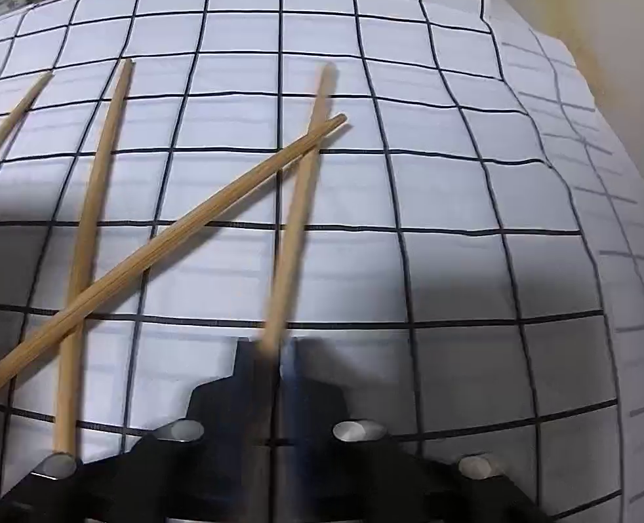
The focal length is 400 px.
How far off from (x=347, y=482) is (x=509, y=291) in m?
0.11

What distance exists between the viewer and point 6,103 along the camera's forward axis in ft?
0.56

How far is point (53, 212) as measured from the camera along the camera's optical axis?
14.1 centimetres

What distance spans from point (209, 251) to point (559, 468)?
0.512 feet

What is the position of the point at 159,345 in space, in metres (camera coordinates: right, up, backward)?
(-0.053, -0.028, -0.124)

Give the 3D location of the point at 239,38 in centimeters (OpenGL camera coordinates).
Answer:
(-4.4, 13.1, -20.6)

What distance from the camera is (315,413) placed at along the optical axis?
0.268 feet

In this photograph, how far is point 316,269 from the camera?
0.14 metres

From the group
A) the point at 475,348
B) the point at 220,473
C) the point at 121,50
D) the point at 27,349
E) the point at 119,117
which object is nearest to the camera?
the point at 220,473

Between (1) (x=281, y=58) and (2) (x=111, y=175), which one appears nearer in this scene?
(2) (x=111, y=175)

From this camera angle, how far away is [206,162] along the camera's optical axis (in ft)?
0.53

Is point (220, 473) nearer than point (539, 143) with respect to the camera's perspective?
Yes

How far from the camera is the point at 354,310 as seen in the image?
14.0cm

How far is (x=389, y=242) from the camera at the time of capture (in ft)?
0.50

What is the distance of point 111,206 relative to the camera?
0.15m

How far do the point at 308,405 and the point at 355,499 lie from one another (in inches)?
1.02

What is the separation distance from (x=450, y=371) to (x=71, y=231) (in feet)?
0.50

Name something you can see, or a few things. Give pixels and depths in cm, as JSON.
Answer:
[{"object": "chopstick", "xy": [158, 255], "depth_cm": 13.7}]
